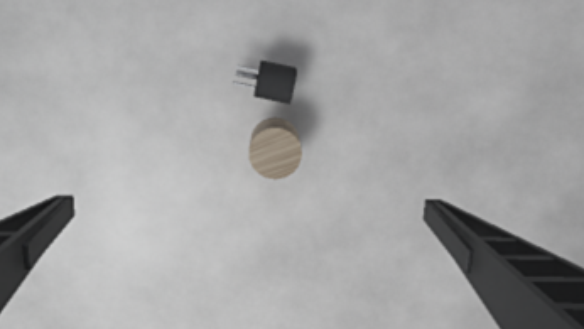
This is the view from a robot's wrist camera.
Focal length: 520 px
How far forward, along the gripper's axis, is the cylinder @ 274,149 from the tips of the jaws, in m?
Around 0.251m forward.

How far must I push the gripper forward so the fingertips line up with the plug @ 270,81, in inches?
9.9in from the fingertips.

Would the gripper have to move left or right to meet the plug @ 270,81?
For the plug @ 270,81, it's right.

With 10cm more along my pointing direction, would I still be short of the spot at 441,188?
yes

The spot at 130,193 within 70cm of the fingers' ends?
yes

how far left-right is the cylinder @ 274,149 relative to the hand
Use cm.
For the cylinder @ 274,149: 1.6cm to the right.

